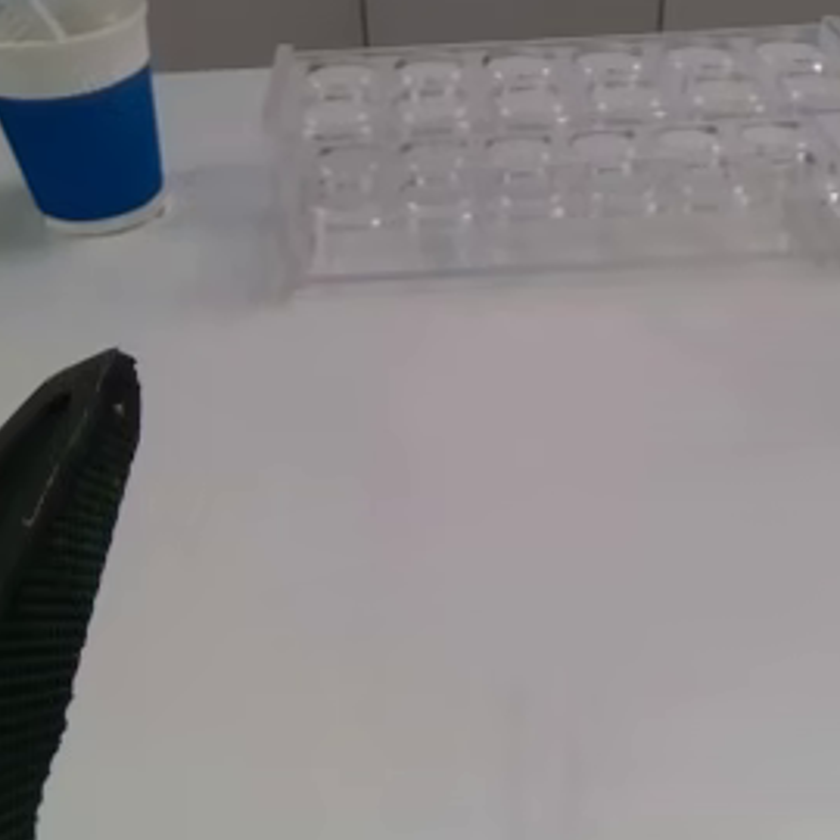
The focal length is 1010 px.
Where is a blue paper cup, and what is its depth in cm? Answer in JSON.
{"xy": [66, 85], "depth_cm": 40.7}
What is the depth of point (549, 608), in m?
0.28
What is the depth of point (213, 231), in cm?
45.7
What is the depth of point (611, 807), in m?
0.24
